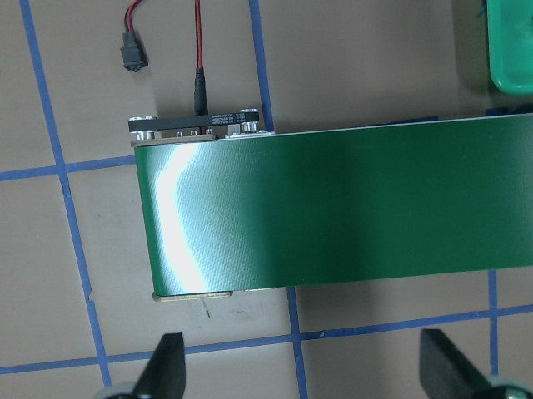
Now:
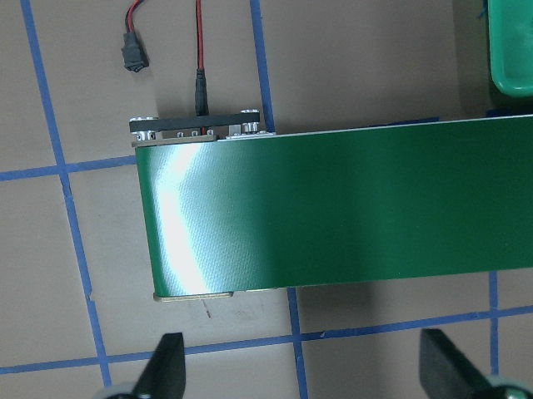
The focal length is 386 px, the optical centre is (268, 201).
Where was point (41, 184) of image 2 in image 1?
[40, 183]
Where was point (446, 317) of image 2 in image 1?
[446, 316]
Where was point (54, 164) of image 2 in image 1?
[53, 163]
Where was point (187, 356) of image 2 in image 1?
[187, 355]
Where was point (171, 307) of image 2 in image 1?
[171, 307]
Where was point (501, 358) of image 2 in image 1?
[501, 358]
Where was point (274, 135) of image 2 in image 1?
[273, 134]
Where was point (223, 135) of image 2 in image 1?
[222, 135]
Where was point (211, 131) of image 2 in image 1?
[210, 131]
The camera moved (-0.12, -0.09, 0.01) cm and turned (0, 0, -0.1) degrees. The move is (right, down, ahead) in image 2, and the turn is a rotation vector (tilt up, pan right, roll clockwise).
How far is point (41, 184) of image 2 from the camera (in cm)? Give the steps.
In image 1: (40, 183)
Lens distortion: small
Corrected for the turn = (40, 183) rotated by (0, 0, 0.1) degrees = (40, 183)
Disparity in x = 40 - 41 = -1 px, too small to triangulate
Depth by eye: about 43.7 cm
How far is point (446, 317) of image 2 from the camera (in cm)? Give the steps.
In image 1: (446, 316)
Lens distortion: small
Corrected for the turn = (446, 316) rotated by (0, 0, 0.1) degrees = (446, 316)
Disparity in y = 316 - 317 = -1 px, too small to triangulate
Depth by eye: about 46.6 cm
